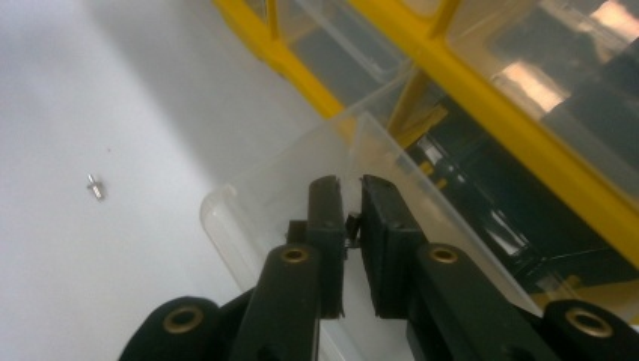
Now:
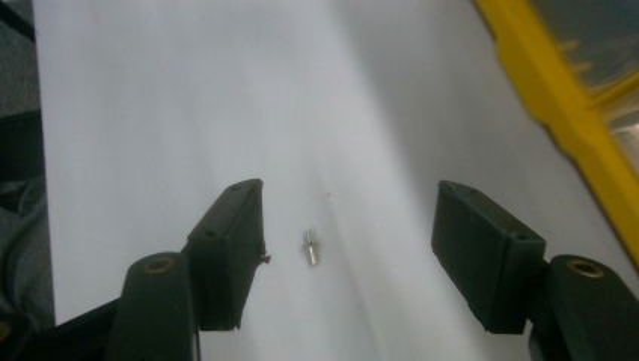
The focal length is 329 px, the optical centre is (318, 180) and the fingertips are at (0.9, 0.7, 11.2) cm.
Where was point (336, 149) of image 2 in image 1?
[112, 118]
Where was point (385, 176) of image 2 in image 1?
[152, 127]
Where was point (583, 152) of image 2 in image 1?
[280, 68]
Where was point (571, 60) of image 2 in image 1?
[250, 3]
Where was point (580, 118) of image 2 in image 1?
[269, 46]
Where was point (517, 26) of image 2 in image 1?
out of view
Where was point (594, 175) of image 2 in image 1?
[293, 81]
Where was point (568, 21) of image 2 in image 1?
out of view
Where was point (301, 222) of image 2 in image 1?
[87, 173]
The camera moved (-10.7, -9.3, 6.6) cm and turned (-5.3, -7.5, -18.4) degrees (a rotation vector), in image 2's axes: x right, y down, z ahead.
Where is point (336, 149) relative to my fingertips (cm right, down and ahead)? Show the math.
Match in image 1: (112, 118)
Lens distortion: small
Without the rotation = (112, 118) rotated by (5.3, 7.5, 18.4) degrees = (195, 38)
Disparity in x = 195 − 336 = -141 px
Pixels from centre = 195 − 318 = -123 px
Depth = (focal length × move right − pixels from centre × move ahead) / disparity = (329 × (-10.7) − (-123) × 6.6) / (-141) = (-3520.3 − (-811.8)) / (-141) = -2708.5 / (-141) = 19.2 cm
Right of the camera = (x − centre x) × depth / focal length = (336 − 318) × 19.2 / 329 = 1.1 cm
Down from the camera = (y − centre y) × depth / focal length = (149 − 180) × 19.2 / 329 = -1.8 cm
From the fingertips = (right, down, depth) − fingertips = (1.1, -1.8, 19.2) − (0.9, 0.7, 11.2) = (0.2, -2.5, 8.0) cm
Between the fingers? no
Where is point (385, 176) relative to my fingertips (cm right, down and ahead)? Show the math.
Match in image 1: (152, 127)
Lens distortion: small
Without the rotation = (152, 127) rotated by (5.3, 7.5, 18.4) degrees = (228, 57)
Disparity in x = 228 − 385 = -157 px
Pixels from centre = 228 − 318 = -90 px
Depth = (focal length × move right − pixels from centre × move ahead) / disparity = (329 × (-10.7) − (-90) × 6.6) / (-157) = (-3520.3 − (-594)) / (-157) = -2926.3 / (-157) = 18.6 cm
Right of the camera = (x − centre x) × depth / focal length = (385 − 318) × 18.6 / 329 = 3.8 cm
Down from the camera = (y − centre y) × depth / focal length = (176 − 180) × 18.6 / 329 = -0.2 cm
From the fingertips = (right, down, depth) − fingertips = (3.8, -0.2, 18.6) − (0.9, 0.7, 11.2) = (2.9, -0.9, 7.4) cm
Between the fingers? no
